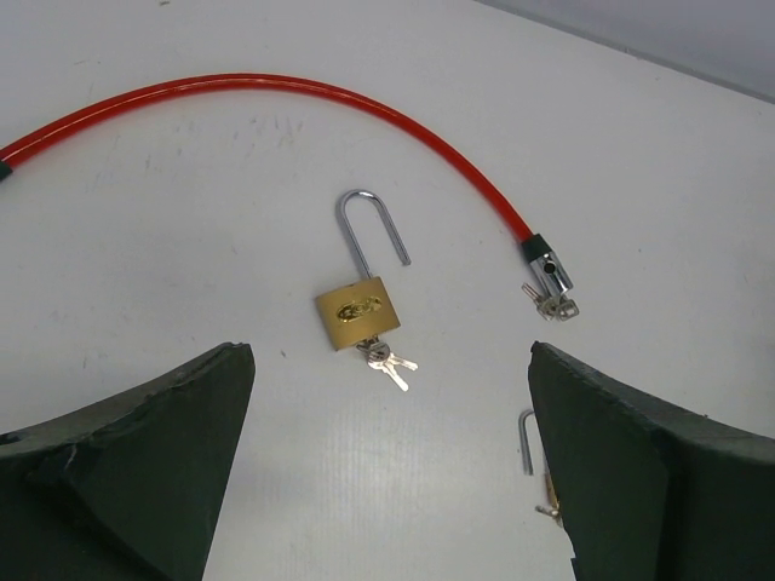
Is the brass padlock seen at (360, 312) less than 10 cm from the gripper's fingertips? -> no
